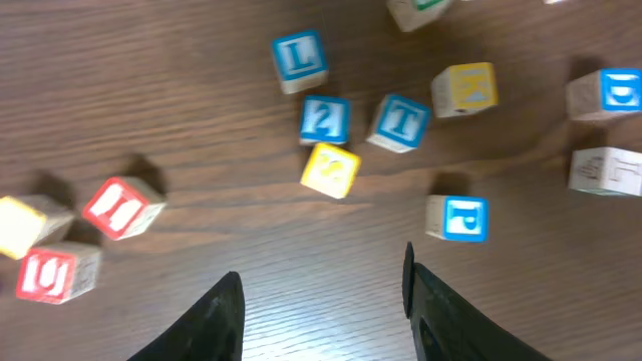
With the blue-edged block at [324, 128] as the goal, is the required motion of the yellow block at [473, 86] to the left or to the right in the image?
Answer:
left
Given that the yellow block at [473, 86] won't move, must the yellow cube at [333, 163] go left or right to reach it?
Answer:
right
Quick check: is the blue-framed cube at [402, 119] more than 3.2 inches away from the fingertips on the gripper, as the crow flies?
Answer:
yes
